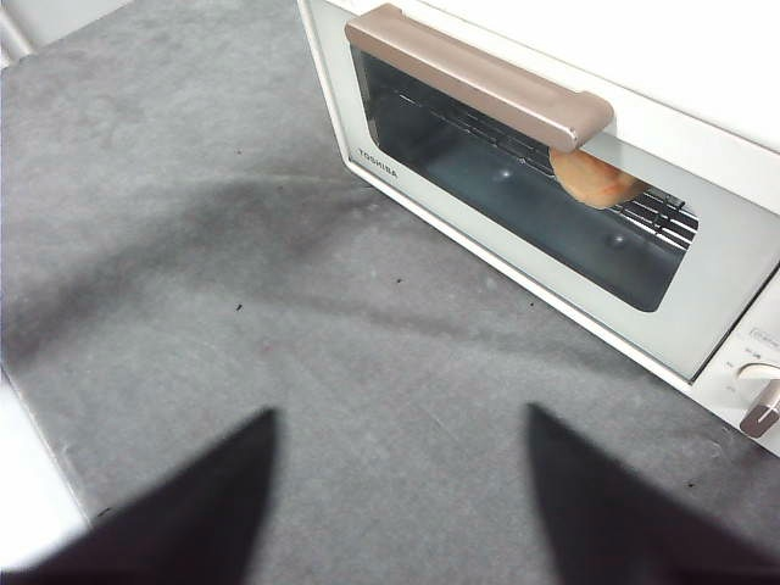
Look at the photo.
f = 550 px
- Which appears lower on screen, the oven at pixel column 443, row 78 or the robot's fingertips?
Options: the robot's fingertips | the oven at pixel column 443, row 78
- the robot's fingertips
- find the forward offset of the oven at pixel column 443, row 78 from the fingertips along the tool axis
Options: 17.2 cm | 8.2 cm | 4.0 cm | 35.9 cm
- 17.2 cm
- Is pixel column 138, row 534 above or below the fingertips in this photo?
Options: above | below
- below
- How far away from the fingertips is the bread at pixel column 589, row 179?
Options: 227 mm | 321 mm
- 227 mm
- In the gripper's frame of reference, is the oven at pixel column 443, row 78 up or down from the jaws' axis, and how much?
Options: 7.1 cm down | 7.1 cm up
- 7.1 cm up
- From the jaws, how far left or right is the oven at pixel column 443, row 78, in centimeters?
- 2.0 cm right.
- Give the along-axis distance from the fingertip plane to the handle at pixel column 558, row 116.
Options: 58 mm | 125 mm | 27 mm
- 125 mm
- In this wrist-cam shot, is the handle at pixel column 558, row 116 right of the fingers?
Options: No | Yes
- Yes
